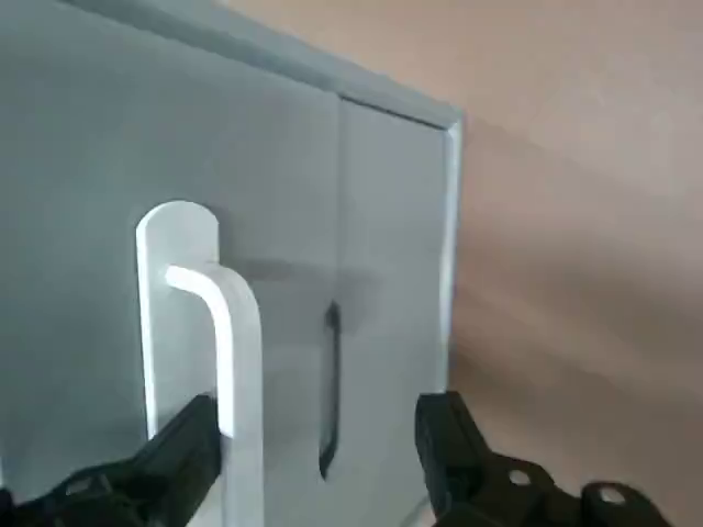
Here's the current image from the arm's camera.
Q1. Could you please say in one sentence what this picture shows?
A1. A robot gripper's dark fingers are in front of a grey panel with a pale, curved handle, beside a plain pinkish-tan surface.

Q2. Estimate how far from the lens the point at (x=99, y=166) is. (in inches) Tell me briefly.
A2. The point at (x=99, y=166) sits 5.1 inches from the camera.

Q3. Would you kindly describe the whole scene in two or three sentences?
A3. A grey, door-like panel fills the left and middle of the view, with a pale curved handle mounted on a rounded plate and a narrow dark slot-like mark to its right. A blurry pinkish-tan surface with soft shadows takes up the right side. Two black gripper fingers reach in from the bottom corners.

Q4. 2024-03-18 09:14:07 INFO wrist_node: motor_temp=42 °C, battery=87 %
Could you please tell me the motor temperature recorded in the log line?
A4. The recorded motor temperature is 42 °C.

Q5. Depth reading at pixel (x=157, y=235), in inches? Tell me briefly.
A5. From the lens, pixel (x=157, y=235) is about 5.5 inches away.

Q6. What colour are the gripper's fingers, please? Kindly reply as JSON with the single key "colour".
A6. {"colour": "black"}

Q7. Camera-to-pixel (x=680, y=497) range, in inches? Tell me briefly.
A7. In camera coordinates, pixel (x=680, y=497) has a depth of 11.1 inches.

